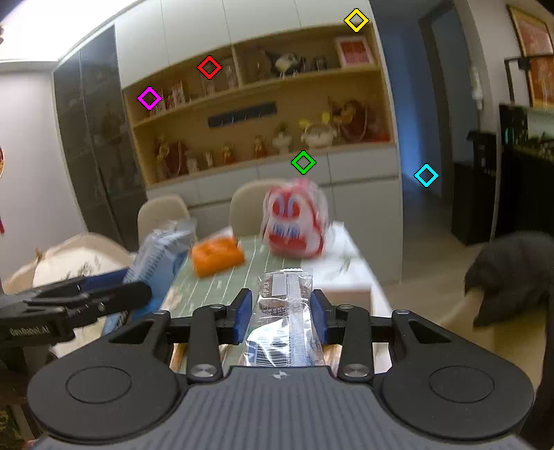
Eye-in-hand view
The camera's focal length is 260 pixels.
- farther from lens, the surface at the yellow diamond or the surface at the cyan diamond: the surface at the cyan diamond
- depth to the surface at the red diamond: 1.4 meters
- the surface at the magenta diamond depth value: 1.6 meters
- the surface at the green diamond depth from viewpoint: 1.5 meters
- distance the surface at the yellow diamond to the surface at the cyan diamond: 2.5 meters
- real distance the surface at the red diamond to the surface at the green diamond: 0.9 meters
